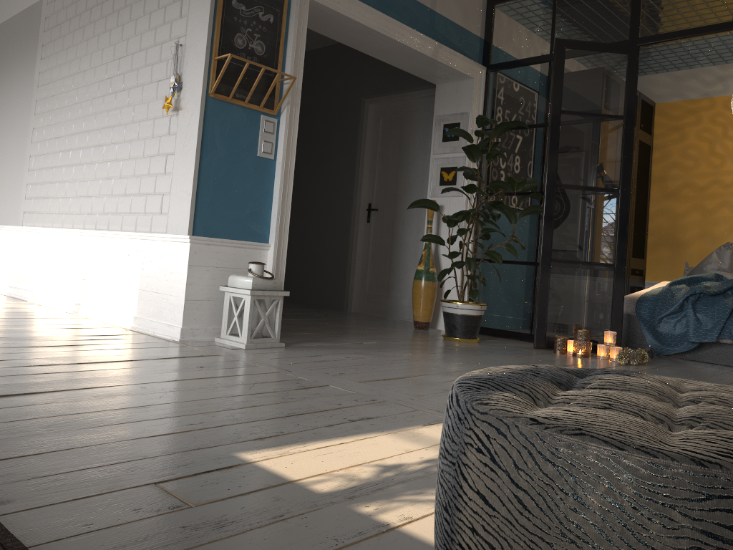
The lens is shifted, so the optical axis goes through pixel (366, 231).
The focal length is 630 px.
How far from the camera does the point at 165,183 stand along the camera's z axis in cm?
378

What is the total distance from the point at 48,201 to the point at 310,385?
3427 millimetres

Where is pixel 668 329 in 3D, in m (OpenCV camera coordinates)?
(2.28, 0.74, 4.78)

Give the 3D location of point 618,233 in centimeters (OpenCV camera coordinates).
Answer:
(186, 2, 467)

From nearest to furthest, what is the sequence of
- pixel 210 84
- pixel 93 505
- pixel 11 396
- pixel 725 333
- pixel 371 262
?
pixel 93 505 < pixel 11 396 < pixel 210 84 < pixel 725 333 < pixel 371 262

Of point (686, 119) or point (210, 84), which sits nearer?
point (210, 84)

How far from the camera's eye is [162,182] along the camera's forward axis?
12.5ft

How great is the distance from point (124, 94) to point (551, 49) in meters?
3.36

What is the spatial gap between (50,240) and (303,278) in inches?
114

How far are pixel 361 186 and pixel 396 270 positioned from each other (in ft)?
3.32

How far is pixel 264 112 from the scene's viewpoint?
3928mm

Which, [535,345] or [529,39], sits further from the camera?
[529,39]

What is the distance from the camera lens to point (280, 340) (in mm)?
3938

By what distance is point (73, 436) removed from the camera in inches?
65.6

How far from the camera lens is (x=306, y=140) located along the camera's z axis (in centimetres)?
741

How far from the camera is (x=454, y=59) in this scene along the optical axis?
534cm

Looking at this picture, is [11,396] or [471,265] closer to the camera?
[11,396]

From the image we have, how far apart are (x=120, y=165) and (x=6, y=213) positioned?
2.23 meters

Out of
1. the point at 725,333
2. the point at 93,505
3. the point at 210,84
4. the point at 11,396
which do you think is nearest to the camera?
the point at 93,505

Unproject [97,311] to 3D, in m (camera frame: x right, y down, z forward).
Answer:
(-1.81, 0.53, 4.26)

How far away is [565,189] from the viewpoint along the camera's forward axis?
4.68 metres

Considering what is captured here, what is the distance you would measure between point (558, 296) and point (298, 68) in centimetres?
246

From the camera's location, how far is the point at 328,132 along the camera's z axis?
7173mm
